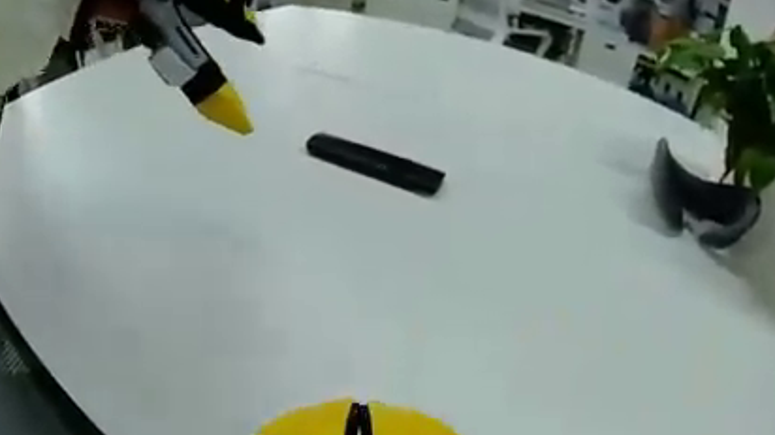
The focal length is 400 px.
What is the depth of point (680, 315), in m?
0.270
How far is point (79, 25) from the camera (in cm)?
20.8
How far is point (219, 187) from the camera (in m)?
0.372
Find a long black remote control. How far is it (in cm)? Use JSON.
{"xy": [409, 176], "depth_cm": 39.2}
